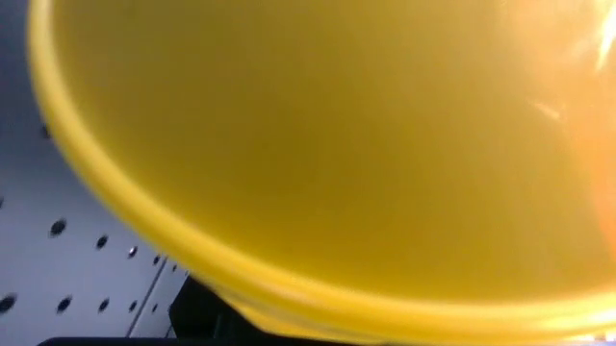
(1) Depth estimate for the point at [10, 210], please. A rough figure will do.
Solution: Roughly 9 cm
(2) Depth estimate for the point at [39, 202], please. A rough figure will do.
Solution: Roughly 10 cm
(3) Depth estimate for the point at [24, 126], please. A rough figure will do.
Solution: Roughly 9 cm
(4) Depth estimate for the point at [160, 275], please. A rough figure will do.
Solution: Roughly 18 cm
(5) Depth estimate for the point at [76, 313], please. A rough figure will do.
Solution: Roughly 12 cm
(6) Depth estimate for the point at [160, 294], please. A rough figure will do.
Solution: Roughly 18 cm
